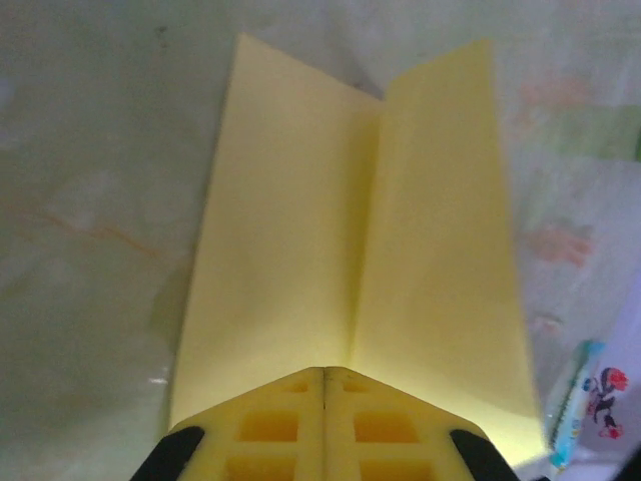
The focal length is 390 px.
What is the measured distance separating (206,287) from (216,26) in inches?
2.20

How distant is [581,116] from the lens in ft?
0.752

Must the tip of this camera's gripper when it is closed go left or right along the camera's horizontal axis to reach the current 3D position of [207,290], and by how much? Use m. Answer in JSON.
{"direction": "left", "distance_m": 0.028}

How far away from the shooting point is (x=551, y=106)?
7.70 inches

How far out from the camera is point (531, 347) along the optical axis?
0.971ft

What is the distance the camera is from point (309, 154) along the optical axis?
0.102m

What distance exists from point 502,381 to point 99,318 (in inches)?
3.41

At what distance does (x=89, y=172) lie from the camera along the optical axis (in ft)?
0.230

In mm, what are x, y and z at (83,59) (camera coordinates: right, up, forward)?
(-39, 30, 65)

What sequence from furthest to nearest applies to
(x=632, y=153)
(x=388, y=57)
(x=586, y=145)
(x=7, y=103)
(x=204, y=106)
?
(x=632, y=153), (x=586, y=145), (x=388, y=57), (x=204, y=106), (x=7, y=103)

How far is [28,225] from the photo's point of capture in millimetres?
66

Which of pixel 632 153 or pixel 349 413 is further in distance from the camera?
pixel 632 153

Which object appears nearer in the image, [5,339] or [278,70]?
[5,339]

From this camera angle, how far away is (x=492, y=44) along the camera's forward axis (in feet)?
0.482

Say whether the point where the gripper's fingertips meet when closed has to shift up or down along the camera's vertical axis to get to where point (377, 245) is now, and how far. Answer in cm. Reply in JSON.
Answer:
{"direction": "up", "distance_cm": 2.8}

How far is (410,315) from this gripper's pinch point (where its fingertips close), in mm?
25

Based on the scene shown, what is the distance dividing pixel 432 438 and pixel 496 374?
0.033 metres

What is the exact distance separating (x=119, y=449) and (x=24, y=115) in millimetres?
73

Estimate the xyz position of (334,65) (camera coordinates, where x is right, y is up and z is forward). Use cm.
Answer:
(0.3, 4.4, 9.9)

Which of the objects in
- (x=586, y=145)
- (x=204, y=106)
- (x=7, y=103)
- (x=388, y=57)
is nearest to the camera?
(x=7, y=103)

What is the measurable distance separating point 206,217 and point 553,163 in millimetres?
208

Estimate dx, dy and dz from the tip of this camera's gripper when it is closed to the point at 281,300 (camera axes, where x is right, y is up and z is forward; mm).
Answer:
(-12, 13, 15)

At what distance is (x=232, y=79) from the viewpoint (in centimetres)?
8.3

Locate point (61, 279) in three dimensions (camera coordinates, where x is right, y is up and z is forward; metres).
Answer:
(-0.048, -0.007, 0.072)

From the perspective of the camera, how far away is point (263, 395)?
0.249ft
